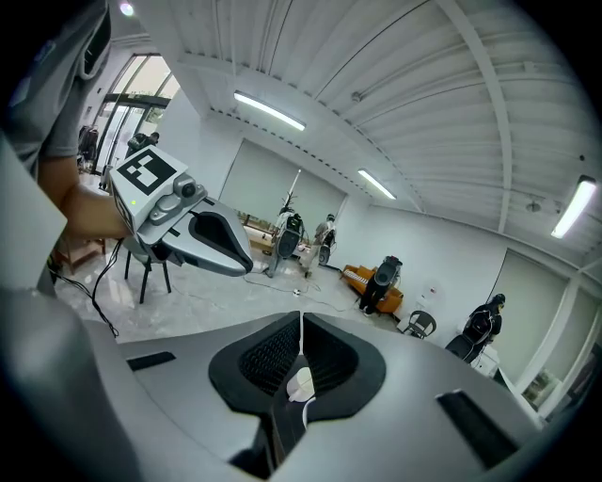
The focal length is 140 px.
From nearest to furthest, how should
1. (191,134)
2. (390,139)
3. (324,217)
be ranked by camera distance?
(390,139), (191,134), (324,217)

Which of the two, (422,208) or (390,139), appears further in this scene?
(422,208)

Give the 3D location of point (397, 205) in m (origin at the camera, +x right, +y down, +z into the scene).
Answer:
(2.598, -0.967, 3.372)

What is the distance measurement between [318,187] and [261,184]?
1.560 metres

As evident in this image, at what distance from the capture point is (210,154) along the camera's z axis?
2.685m

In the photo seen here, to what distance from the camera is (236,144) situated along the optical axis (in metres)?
2.823

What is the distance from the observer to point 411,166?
1792mm

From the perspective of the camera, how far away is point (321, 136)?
228.2 centimetres

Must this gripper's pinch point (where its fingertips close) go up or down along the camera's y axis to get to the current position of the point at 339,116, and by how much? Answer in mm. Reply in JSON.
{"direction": "up", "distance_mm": 1788}

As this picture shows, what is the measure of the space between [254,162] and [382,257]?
4.126 m

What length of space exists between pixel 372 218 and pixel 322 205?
166.7 centimetres

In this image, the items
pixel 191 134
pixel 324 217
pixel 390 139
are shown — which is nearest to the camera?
pixel 390 139

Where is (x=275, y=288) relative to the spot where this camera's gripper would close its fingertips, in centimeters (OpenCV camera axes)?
(-41.1, 69.3, 205.1)

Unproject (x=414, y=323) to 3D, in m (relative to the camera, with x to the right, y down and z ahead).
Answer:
(2.129, 1.552, 2.042)

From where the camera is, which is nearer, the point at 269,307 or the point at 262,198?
the point at 269,307

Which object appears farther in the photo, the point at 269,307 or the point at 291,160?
the point at 291,160

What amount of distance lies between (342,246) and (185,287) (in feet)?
13.690

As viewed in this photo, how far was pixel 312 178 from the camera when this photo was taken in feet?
12.120

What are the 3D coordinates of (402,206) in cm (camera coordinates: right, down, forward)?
(266.1, -91.9, 325.4)

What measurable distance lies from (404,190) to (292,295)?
2.894m

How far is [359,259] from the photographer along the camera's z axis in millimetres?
4193

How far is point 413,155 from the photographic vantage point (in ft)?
5.075

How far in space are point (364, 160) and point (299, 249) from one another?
2.783m

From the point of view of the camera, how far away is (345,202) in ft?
13.508

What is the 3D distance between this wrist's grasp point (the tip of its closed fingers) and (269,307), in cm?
181.0

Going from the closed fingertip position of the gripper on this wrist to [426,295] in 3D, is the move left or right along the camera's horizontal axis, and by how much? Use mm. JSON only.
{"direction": "right", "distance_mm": 2505}

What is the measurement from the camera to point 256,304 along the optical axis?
1.627 metres
